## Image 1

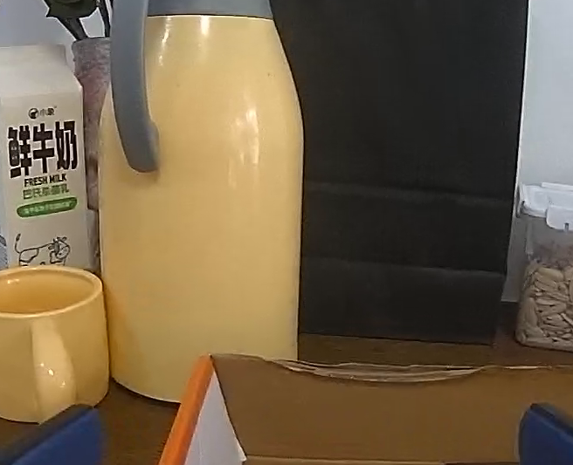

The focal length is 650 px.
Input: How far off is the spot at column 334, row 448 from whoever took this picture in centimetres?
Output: Approx. 35.2cm.
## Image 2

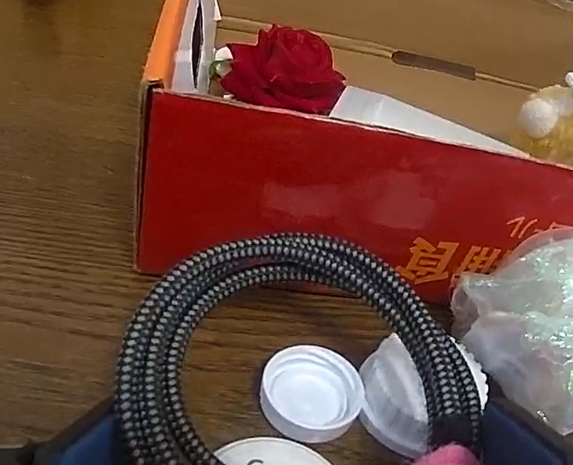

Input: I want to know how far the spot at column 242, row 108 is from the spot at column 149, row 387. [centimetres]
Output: Approx. 7.9cm.
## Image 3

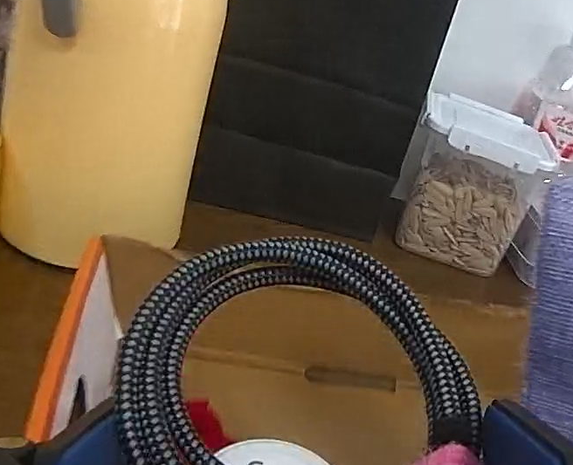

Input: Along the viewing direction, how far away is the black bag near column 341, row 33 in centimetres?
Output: Approx. 49.7cm.
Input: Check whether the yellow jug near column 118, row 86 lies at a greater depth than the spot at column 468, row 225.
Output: No.
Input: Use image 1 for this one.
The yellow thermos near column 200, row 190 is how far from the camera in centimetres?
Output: Approx. 38.8cm.
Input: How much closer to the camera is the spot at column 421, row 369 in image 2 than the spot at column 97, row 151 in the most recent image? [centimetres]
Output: 22.8cm.
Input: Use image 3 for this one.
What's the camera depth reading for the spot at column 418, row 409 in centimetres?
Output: Approx. 38.9cm.
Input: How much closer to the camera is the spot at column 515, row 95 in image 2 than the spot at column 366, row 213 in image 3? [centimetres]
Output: 14.9cm.
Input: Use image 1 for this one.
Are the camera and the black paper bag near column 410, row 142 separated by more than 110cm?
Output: No.
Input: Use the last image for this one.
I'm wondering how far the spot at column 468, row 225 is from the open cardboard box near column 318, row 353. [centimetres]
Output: Approx. 22.5cm.
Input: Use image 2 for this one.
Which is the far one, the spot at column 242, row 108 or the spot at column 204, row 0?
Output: The spot at column 204, row 0.
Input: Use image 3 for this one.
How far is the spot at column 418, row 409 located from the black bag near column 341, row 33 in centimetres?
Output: Approx. 29.1cm.
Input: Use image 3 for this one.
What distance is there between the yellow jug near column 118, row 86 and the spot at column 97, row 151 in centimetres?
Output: Approx. 4.3cm.
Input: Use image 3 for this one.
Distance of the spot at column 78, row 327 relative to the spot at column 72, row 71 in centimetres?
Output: Approx. 16.2cm.
